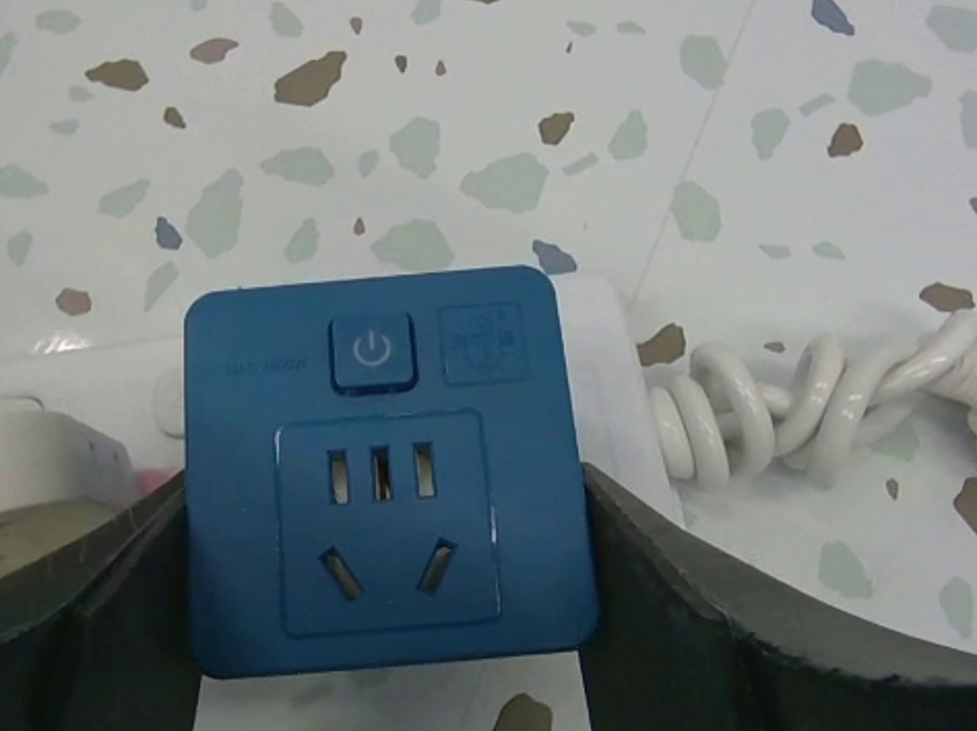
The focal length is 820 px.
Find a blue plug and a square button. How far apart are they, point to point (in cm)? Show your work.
Blue plug: at (385, 482), depth ≈ 12.3 cm
Square button: at (370, 343), depth ≈ 12.5 cm
Offset across the image ≈ 2.1 cm
Depth offset = 12.5 − 12.3 = 0.2 cm
Straight-line distance = √(offset across the image² + depth offset²) = √(2.1² + 0.2²) = 2.1 cm
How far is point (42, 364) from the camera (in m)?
0.21
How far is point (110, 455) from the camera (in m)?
0.15
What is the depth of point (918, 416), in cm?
20.7
